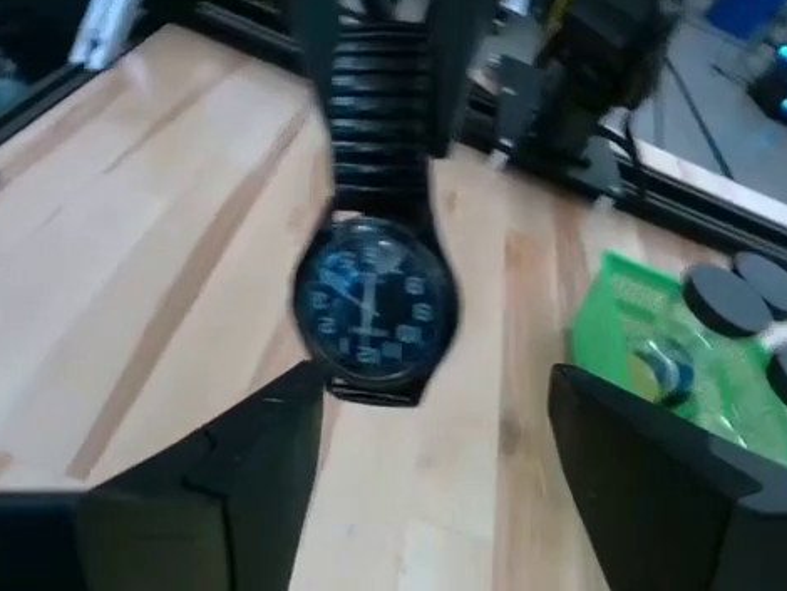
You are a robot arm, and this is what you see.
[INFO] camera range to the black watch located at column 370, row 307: 11 cm.
